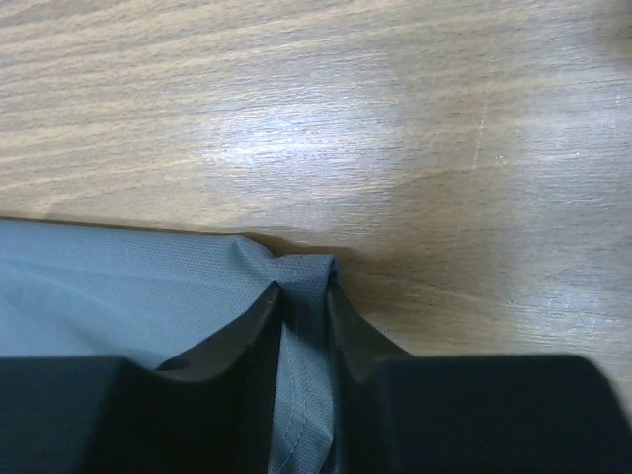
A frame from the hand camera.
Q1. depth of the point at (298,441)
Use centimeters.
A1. Around 17.7 centimeters

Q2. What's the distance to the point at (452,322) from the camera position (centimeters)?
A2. Around 14.0 centimeters

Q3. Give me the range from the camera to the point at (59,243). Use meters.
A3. Around 0.194 meters

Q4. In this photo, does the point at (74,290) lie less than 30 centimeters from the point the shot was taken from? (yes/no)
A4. Yes

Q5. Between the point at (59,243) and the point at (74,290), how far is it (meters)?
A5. Around 0.026 meters

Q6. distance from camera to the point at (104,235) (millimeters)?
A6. Around 184 millimeters

